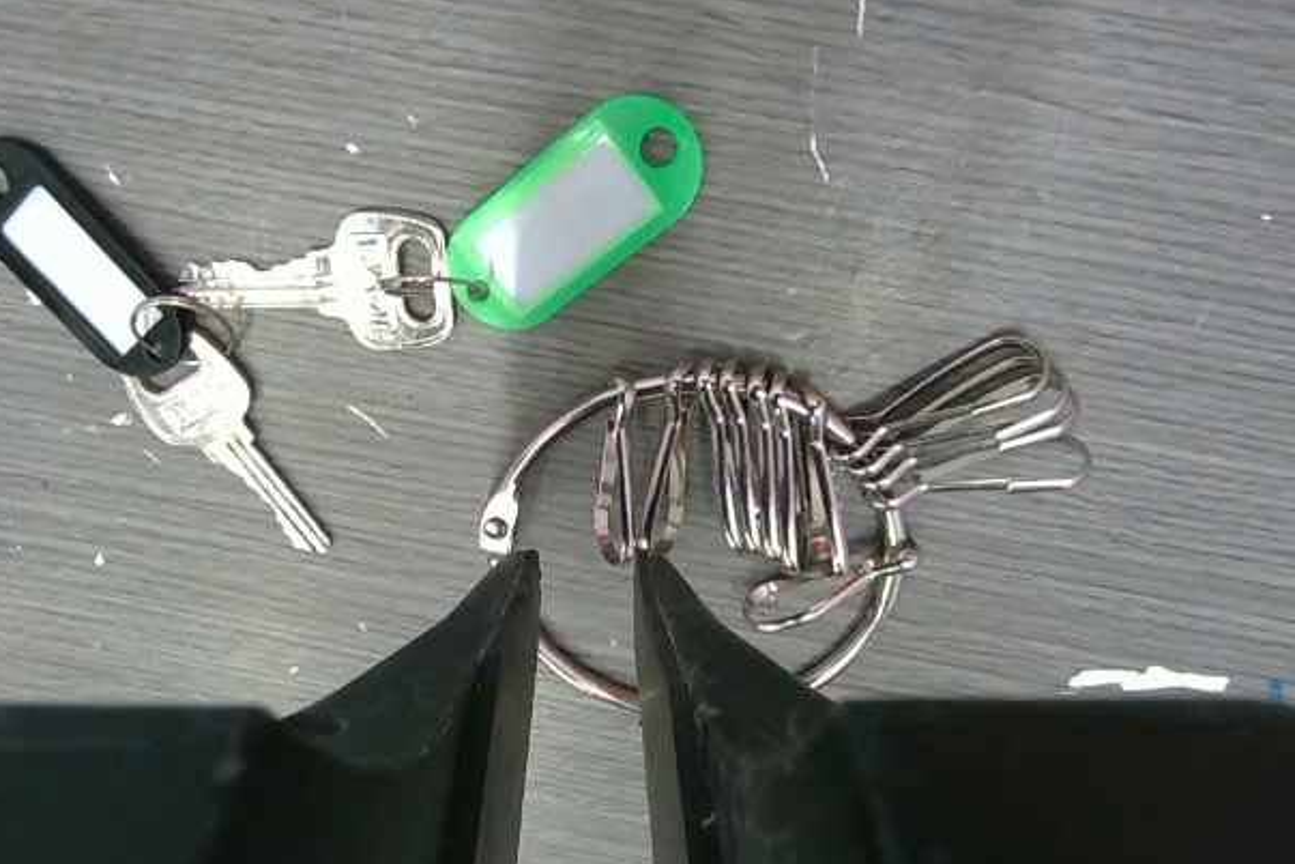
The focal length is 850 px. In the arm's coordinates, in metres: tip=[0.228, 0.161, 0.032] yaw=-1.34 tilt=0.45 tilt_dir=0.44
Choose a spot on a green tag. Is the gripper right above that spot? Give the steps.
Green tag: at (600, 192)
Spot straight below the gripper: (595, 515)
Offset right in the picture ≈ 0.001 m
Offset up in the picture ≈ 0.061 m
Picture right, in the arm's axes = (cos(yaw), sin(yaw)) = (cos(-1.34), sin(-1.34)) = (0.229, -0.973)
Picture up, in the arm's axes = (-sin(yaw), cos(yaw)) = (0.973, 0.229)
Move = offset right × picture right + offset up × picture up = 0.001 × (0.229, -0.973) + 0.061 × (0.973, 0.229) = (0.060, 0.013) m
Goal = tip + move = (0.228, 0.161) + (0.060, 0.013) = (0.288, 0.174) m
Length of the move = √(0.060² + 0.013²) = 0.061 m
Lined up (within 0.02 m)? 0.061 ≥ 0.02, so no
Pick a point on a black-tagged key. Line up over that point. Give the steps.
Black-tagged key: at (33, 213)
Spot straight below the gripper: (595, 515)
Offset right in the picture ≈ -0.101 m
Offset up in the picture ≈ 0.058 m
Picture right, in the arm's axes = (cos(yaw), sin(yaw)) = (cos(-1.34), sin(-1.34)) = (0.229, -0.973)
Picture up, in the arm's axes = (-sin(yaw), cos(yaw)) = (0.973, 0.229)
Move = offset right × picture right + offset up × picture up = -0.101 × (0.229, -0.973) + 0.058 × (0.973, 0.229) = (0.033, 0.112) m
Goal = tip + move = (0.228, 0.161) + (0.033, 0.112) = (0.261, 0.273) m
Length of the move = √(0.033² + 0.112²) = 0.117 m
Lined up already (within 0.02 m)? 0.117 ≥ 0.02, so no
